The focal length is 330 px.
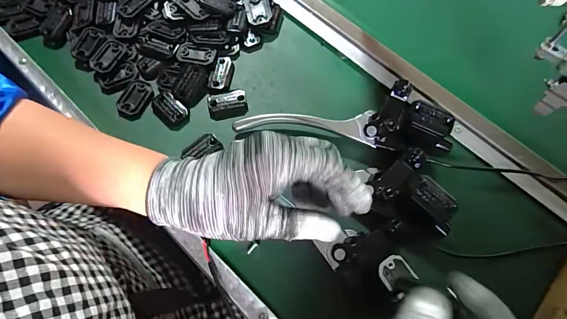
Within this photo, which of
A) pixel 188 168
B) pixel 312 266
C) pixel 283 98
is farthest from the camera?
pixel 283 98

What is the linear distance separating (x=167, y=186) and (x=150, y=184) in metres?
0.012

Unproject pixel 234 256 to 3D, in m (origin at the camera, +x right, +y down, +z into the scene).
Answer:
(-0.045, 0.089, 0.304)

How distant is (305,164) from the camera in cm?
21.2

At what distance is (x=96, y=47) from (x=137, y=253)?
0.775 ft

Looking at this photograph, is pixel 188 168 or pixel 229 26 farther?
pixel 229 26

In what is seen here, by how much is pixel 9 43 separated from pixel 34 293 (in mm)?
354

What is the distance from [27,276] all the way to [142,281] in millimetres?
174

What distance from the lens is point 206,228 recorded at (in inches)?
8.59

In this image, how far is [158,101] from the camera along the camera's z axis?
356 mm

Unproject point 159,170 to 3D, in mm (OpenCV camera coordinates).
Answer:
(-86, 7, 229)

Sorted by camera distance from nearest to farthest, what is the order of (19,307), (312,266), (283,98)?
(19,307)
(312,266)
(283,98)

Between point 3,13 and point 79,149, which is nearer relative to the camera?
point 79,149

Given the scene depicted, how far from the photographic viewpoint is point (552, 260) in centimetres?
30.3

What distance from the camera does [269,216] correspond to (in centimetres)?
22.0

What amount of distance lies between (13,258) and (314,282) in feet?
0.718

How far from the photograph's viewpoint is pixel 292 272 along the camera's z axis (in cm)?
30.2

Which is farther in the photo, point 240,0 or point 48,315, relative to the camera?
point 240,0

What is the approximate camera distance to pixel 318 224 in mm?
227

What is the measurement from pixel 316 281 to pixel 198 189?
5.97 inches

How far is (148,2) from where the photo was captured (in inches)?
15.29

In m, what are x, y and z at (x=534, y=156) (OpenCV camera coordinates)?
(0.251, -0.003, 0.332)

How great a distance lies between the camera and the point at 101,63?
1.196 ft
